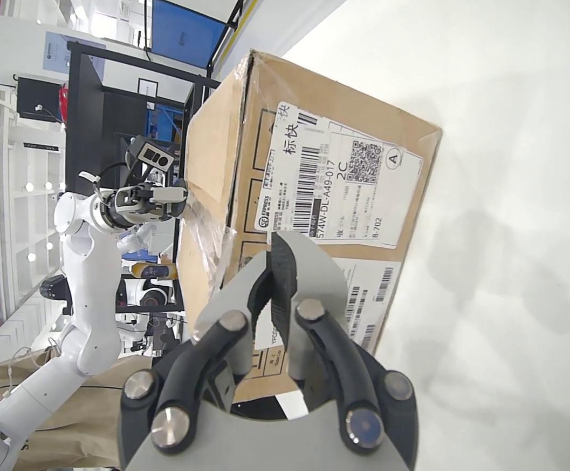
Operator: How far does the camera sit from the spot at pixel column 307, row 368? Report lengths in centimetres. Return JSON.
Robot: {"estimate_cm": 8.3}
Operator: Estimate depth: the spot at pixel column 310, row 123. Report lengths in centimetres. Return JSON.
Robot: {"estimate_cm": 16.6}
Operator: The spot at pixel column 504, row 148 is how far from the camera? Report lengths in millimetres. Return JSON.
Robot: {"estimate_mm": 172}
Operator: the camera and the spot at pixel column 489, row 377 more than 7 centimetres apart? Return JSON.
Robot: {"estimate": true}
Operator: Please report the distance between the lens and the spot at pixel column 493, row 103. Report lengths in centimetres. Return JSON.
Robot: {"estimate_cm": 17.7}
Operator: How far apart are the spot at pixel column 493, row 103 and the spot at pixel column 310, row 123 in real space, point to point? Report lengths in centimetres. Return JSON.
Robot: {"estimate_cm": 13.3}
